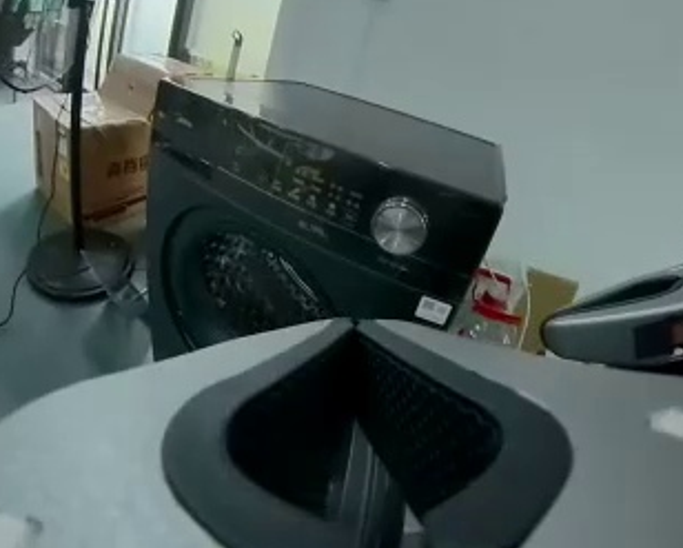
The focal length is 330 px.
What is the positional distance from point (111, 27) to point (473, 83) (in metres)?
2.606

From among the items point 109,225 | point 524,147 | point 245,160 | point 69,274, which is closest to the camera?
point 245,160

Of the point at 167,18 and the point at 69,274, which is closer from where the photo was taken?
the point at 69,274

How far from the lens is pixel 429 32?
84.1cm

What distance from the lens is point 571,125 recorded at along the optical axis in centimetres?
82.3

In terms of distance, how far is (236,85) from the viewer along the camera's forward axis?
56.7 centimetres

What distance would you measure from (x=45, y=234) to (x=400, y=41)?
5.236 ft

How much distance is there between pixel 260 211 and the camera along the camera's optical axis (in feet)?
1.518

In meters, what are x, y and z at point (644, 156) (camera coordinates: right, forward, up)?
(0.933, 0.775, 0.283)

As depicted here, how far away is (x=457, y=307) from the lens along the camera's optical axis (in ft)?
1.376

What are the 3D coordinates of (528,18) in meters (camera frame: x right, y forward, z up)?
(0.575, 0.711, 0.710)

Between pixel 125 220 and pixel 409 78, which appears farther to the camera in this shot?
pixel 125 220

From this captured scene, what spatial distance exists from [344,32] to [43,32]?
3.266 m

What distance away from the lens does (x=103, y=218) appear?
1279mm

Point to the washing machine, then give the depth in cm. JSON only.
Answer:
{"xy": [296, 220], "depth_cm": 44.2}

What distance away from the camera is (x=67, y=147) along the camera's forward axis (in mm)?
1013

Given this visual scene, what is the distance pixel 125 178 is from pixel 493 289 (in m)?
1.476

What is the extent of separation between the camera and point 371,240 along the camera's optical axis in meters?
0.412
